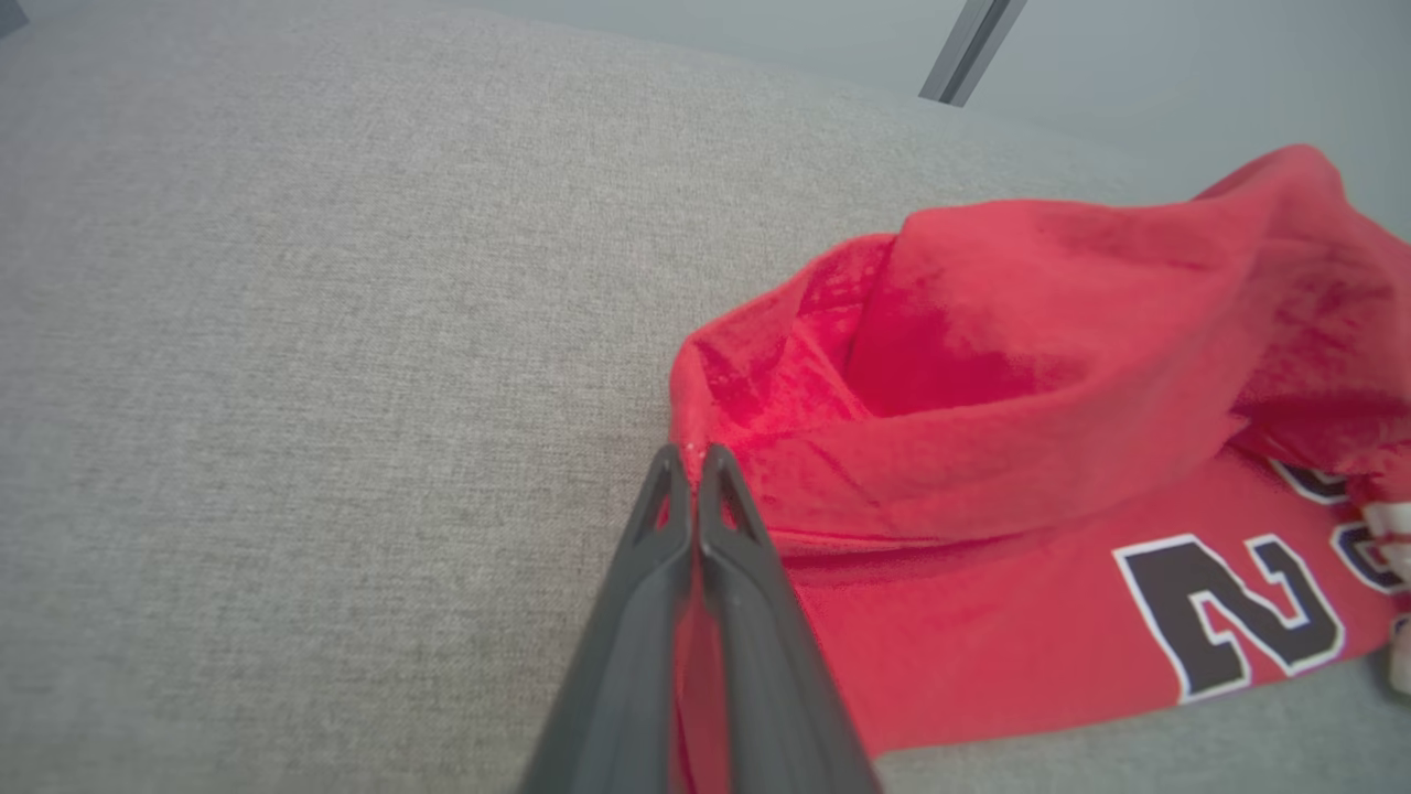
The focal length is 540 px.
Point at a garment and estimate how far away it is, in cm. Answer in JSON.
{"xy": [1055, 406], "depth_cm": 11.8}
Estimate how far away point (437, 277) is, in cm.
16.2
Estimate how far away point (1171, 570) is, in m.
0.158
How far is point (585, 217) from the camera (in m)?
0.190
